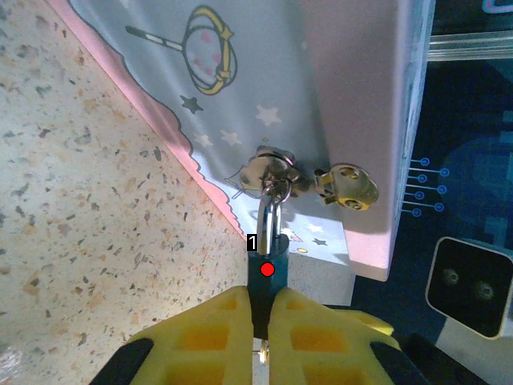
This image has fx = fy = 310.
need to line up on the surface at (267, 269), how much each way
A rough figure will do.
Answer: right: 2 mm, up: 16 mm
